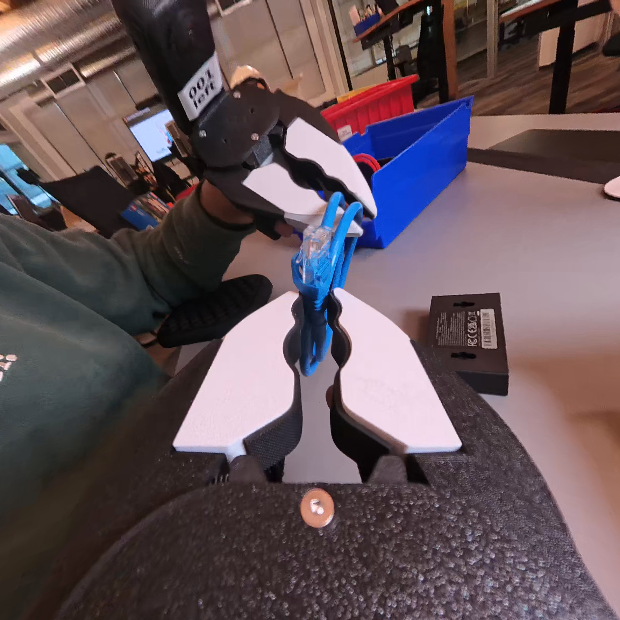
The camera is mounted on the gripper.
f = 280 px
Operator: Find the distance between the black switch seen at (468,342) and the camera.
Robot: 20.2 cm
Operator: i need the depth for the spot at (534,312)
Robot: 22.7 cm
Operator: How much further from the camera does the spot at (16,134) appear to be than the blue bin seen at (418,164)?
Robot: 465.7 cm
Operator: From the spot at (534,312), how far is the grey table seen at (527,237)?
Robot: 11.9 cm
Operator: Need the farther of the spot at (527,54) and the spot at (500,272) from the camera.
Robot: the spot at (527,54)
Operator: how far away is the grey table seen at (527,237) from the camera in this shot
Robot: 29.8 cm
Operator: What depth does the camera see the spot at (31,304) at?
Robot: 26.5 cm
